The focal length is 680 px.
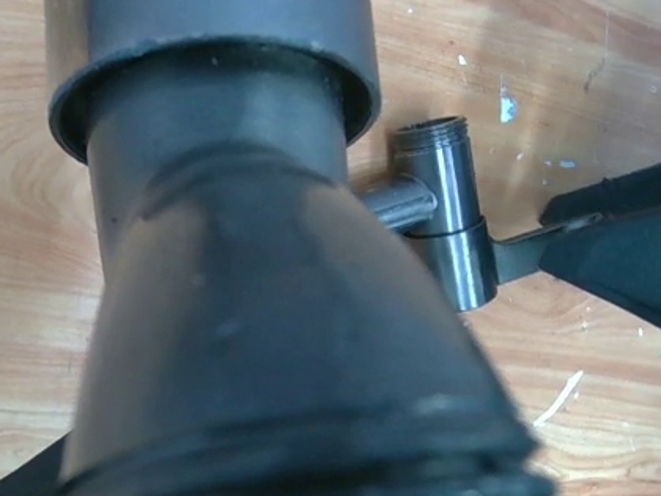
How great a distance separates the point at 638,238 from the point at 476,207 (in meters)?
0.051

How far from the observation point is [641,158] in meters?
0.322

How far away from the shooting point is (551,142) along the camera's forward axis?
293 millimetres

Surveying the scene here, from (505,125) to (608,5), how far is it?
0.066 m

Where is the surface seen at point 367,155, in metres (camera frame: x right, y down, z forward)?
(0.012, -0.032, 0.249)

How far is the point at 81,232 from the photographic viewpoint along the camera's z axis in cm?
20.0

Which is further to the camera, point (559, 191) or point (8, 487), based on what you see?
point (559, 191)

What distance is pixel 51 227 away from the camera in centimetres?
19.5

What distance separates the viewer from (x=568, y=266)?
0.228 m

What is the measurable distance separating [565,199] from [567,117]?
3.5 centimetres

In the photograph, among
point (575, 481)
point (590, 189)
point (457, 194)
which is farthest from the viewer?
point (575, 481)

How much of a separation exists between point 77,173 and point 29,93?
0.086 ft

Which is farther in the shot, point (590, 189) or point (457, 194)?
point (590, 189)

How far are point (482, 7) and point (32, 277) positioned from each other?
185 mm

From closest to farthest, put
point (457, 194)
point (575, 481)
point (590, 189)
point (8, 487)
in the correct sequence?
1. point (8, 487)
2. point (457, 194)
3. point (590, 189)
4. point (575, 481)

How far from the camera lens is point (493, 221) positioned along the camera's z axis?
0.285 metres

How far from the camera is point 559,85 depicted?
0.289 meters

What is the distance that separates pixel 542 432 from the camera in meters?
0.323

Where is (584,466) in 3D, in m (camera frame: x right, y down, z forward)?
(0.122, 0.107, 0.344)

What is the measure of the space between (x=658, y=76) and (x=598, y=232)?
128 millimetres

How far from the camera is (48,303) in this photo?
19.8 centimetres

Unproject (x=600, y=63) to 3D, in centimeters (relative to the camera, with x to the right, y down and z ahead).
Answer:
(10.7, -7.3, 29.9)
